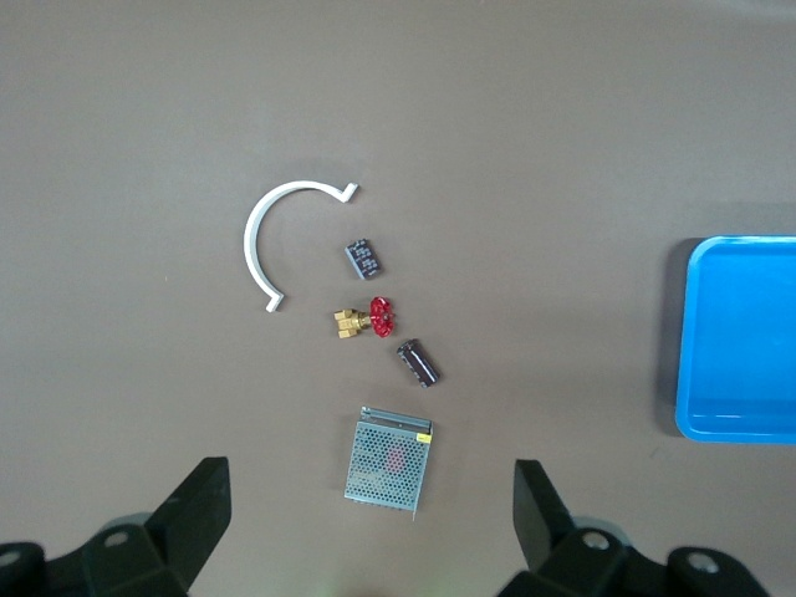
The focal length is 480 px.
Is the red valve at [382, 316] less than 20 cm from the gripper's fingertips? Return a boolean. false
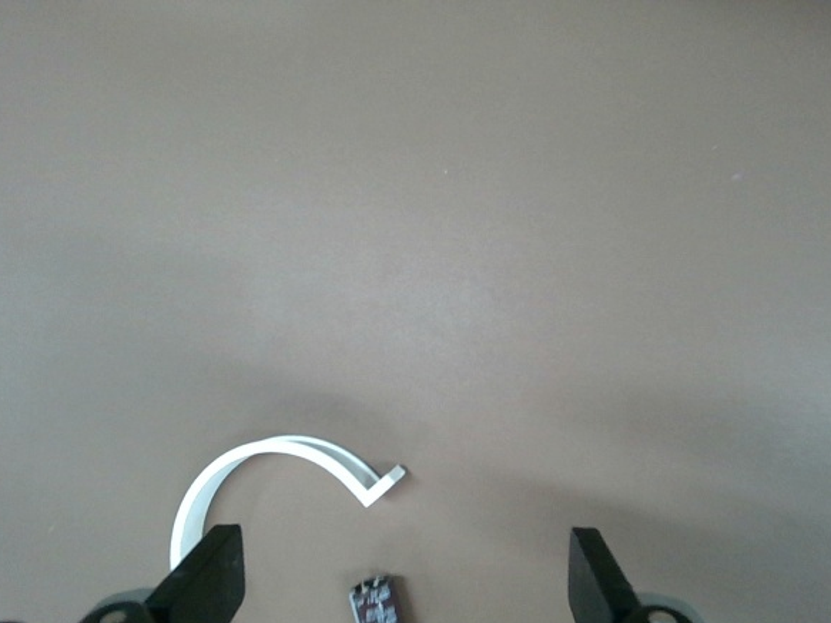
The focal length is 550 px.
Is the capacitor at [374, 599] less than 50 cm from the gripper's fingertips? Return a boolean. true
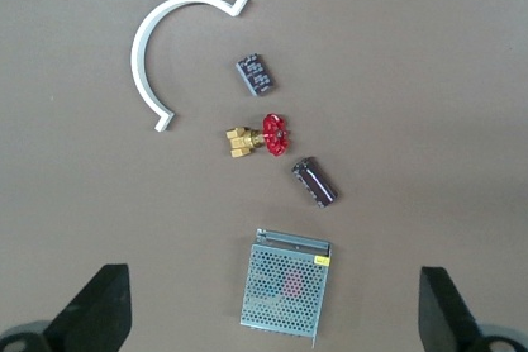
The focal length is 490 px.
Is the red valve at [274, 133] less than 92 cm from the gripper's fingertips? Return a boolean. true
